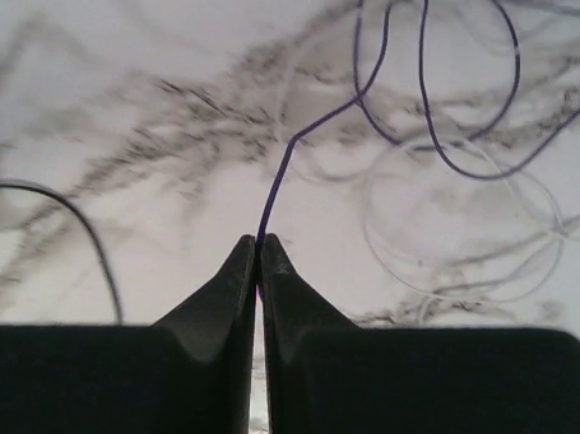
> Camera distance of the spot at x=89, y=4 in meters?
0.281 m
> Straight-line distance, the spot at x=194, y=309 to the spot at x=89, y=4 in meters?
0.259 m
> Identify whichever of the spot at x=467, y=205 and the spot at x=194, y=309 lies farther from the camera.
The spot at x=467, y=205
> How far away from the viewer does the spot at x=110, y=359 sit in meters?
0.032 m
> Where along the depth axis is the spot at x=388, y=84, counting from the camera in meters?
0.258 m
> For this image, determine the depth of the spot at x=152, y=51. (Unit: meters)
0.278 m
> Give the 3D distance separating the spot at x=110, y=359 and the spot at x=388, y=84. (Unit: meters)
0.246 m
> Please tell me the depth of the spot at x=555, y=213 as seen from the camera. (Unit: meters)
0.251 m
